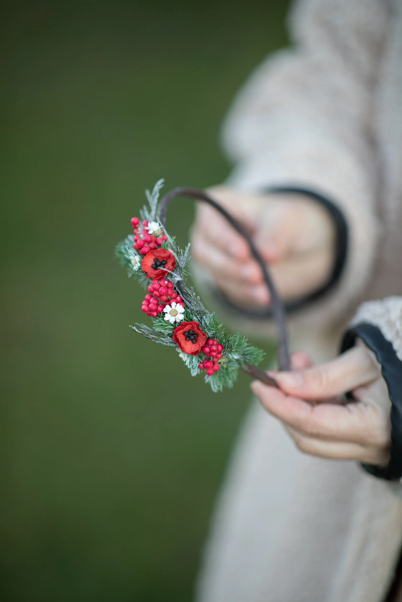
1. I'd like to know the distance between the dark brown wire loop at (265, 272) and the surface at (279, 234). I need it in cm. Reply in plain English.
Straight-line distance, the dark brown wire loop at (265, 272) to the surface at (279, 234): 6.3 cm.
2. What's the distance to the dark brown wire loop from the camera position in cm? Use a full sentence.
Relative to the camera, the dark brown wire loop sits at a depth of 42.5 cm.
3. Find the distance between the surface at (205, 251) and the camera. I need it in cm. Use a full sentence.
The camera depth at the surface at (205, 251) is 51.8 cm.
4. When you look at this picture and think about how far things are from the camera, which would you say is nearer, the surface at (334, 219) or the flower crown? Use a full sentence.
Between the surface at (334, 219) and the flower crown, the lens is nearest to the flower crown.
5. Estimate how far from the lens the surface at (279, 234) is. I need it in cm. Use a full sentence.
The range from the camera to the surface at (279, 234) is 47.5 cm.
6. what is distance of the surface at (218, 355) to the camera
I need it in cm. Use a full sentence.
The photo places the surface at (218, 355) at a depth of 31.2 cm.
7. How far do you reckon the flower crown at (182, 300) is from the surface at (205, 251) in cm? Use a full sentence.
Measured in 3D, the distance from the flower crown at (182, 300) to the surface at (205, 251) is 21.5 cm.
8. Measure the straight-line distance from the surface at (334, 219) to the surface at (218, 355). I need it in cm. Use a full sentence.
The surface at (334, 219) and the surface at (218, 355) are 24.5 cm apart.
